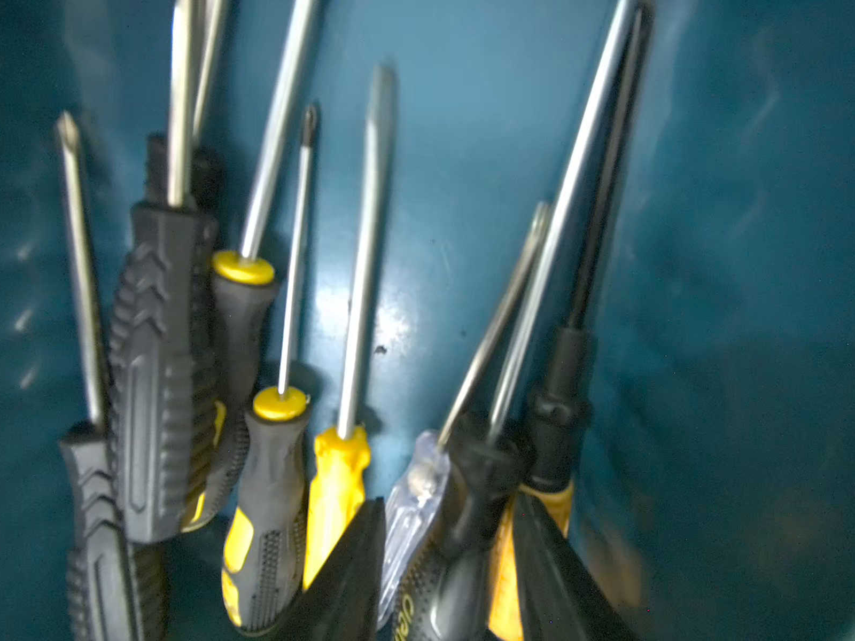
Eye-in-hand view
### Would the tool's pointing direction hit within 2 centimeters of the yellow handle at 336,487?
Nope.

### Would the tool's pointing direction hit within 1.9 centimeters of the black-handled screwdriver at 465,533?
Yep.

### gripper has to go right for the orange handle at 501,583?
Yep.

